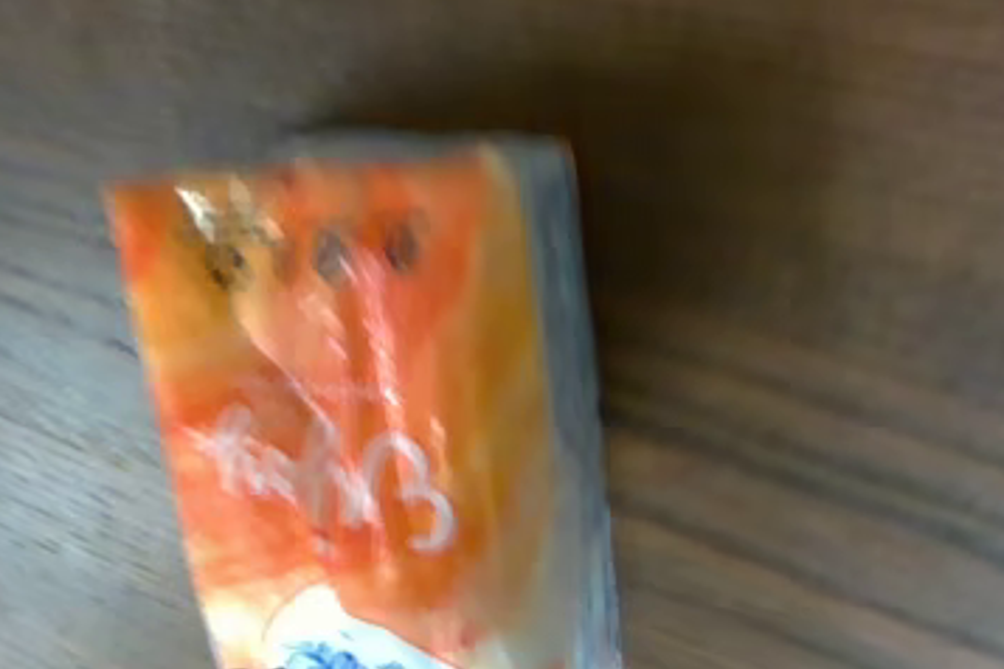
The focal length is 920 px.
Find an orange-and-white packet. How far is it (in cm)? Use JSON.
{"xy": [352, 279], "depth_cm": 8.8}
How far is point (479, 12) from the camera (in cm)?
10.4
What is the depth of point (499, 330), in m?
0.087
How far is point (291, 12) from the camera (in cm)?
11.4
